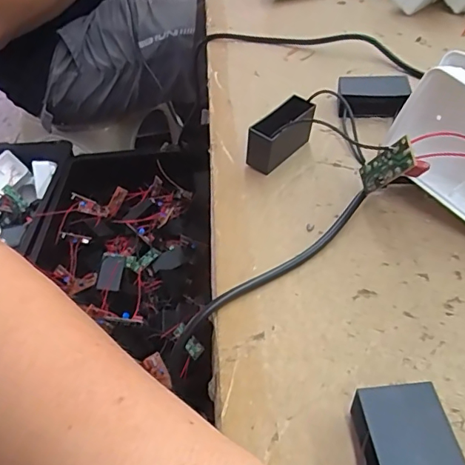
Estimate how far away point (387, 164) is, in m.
0.252
